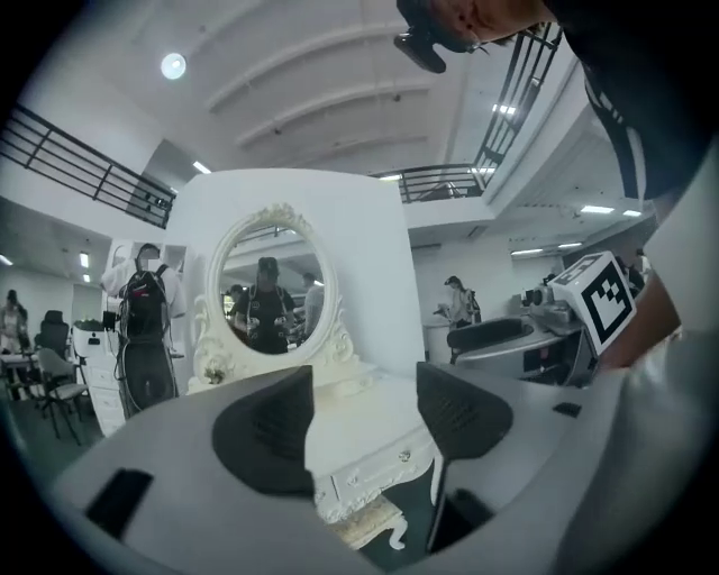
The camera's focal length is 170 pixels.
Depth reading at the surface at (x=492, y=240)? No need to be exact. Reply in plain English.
The distance between the lens and the surface at (x=492, y=240) is 347 centimeters.
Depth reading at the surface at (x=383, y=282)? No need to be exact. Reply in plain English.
The distance between the lens and the surface at (x=383, y=282) is 111 centimeters.
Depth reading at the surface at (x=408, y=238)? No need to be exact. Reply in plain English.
The distance between the lens and the surface at (x=408, y=238) is 116 centimeters.
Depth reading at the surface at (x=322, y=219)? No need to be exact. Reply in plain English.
The distance between the lens and the surface at (x=322, y=219) is 122 centimeters.
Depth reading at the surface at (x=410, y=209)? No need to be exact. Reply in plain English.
The distance between the lens and the surface at (x=410, y=209) is 259 centimeters.
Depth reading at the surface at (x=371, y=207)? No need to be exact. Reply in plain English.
The distance between the lens and the surface at (x=371, y=207) is 121 centimeters.
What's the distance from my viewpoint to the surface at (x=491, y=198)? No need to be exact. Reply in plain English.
The range from the camera to the surface at (x=491, y=198) is 228 centimeters.
